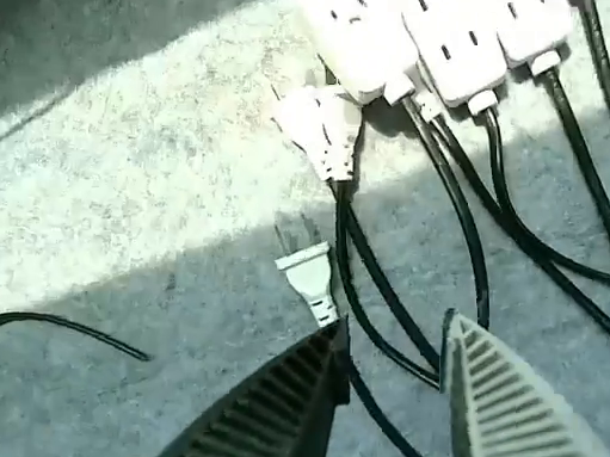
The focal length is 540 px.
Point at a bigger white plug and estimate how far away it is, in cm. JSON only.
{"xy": [353, 26], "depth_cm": 21.7}
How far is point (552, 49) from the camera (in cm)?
21.6
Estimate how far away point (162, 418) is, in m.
0.255
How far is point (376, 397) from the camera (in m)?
0.242
